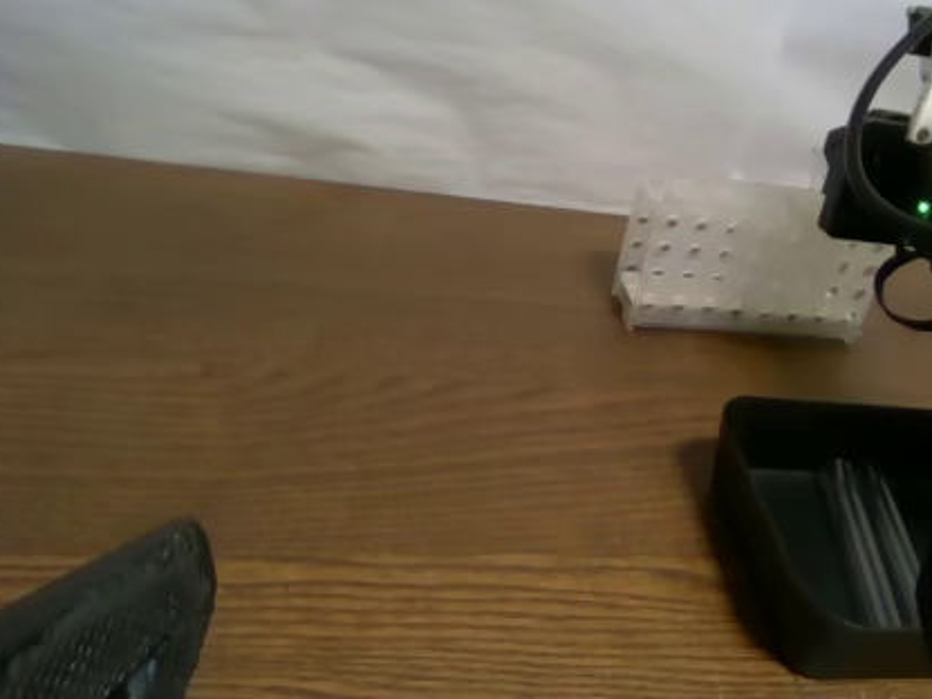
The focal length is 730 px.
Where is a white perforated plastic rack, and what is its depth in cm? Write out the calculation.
Location: (733, 263)
Endpoints: (749, 329), (757, 184)
Size in the image = √((757 − 749)² + (329 − 184)²) = 145 px
Actual size ≈ 10.3 cm
Distance from the camera = focal length × actual size / size in the image = 730 × 10.3 / 145 = 51.9 cm
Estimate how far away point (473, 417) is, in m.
0.394
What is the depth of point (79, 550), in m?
0.283
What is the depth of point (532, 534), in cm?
33.3
